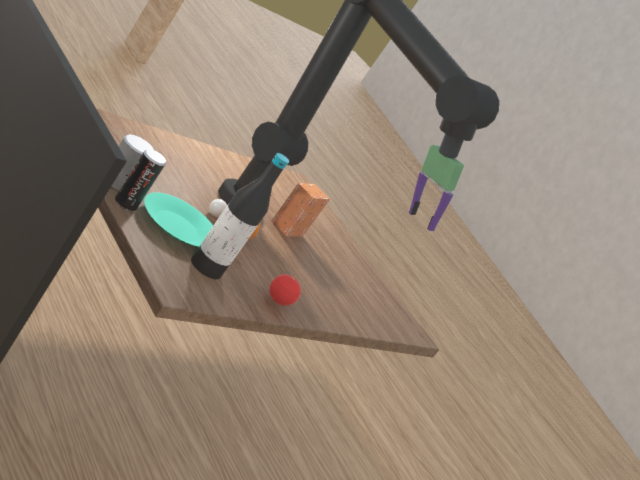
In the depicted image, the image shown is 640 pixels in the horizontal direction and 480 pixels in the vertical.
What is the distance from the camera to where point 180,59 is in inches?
206.96

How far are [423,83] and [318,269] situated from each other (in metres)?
4.71

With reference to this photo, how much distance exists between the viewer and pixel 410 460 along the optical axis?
3.24 meters

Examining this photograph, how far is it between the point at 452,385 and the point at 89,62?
221.9 centimetres

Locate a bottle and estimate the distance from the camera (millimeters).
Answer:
(237, 222), 1943 millimeters

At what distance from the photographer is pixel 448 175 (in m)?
2.01

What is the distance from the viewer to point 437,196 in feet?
20.23

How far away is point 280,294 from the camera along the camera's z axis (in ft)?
6.75

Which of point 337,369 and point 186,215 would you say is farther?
point 337,369

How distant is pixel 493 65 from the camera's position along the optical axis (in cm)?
631.2

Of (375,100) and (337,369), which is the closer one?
(337,369)

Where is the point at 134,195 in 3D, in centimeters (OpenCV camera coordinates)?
(-39.2, -9.4, 199.9)

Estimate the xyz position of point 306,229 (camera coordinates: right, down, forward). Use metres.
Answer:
(-0.035, -0.027, 2.472)

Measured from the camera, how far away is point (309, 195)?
2.38 meters

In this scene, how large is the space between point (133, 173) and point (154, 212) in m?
0.12

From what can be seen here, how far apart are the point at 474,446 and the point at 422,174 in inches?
71.91

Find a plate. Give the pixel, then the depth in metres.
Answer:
[178, 218], 2.127 metres

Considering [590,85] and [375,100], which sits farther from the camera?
[375,100]

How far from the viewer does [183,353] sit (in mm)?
2938
